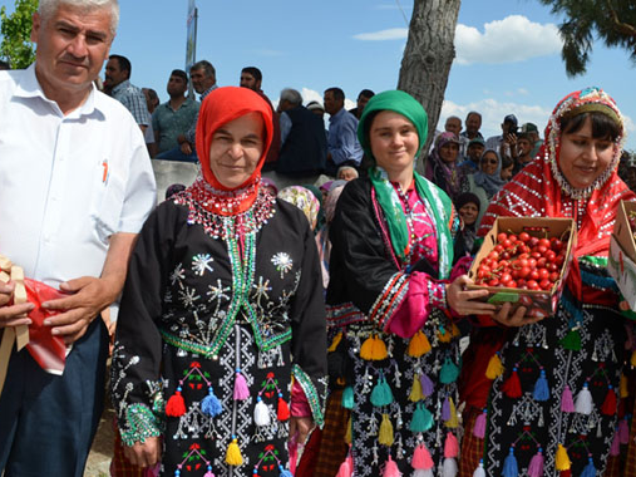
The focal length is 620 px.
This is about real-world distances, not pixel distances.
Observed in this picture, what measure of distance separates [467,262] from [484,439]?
805 millimetres

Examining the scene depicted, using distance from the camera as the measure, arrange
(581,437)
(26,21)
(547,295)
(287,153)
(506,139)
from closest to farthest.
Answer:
(547,295) < (581,437) < (287,153) < (506,139) < (26,21)

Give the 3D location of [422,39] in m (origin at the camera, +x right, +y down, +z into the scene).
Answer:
(1.01, -1.92, 5.96)

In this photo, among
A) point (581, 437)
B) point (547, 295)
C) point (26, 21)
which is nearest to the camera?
point (547, 295)

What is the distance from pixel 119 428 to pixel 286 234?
947 mm

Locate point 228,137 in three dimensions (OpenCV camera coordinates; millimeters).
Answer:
(-346, -396, 2473)

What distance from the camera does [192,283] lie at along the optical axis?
238 cm

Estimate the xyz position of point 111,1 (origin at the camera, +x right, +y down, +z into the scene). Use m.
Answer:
(-0.77, -0.89, 2.40)

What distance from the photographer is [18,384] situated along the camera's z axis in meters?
2.34

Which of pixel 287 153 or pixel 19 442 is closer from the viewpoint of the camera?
pixel 19 442

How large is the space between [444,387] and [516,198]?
938mm

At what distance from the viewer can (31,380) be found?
2.35 meters

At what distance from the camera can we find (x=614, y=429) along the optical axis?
108 inches

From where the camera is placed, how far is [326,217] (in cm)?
432

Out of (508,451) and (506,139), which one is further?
(506,139)

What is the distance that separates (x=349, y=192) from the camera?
2888 mm

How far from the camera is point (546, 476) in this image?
269 centimetres

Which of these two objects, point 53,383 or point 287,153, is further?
point 287,153

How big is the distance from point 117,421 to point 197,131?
45.3 inches

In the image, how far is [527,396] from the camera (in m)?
2.70

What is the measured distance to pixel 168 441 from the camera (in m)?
2.38

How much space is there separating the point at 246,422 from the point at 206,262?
636 millimetres

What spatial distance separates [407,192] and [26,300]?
5.37ft
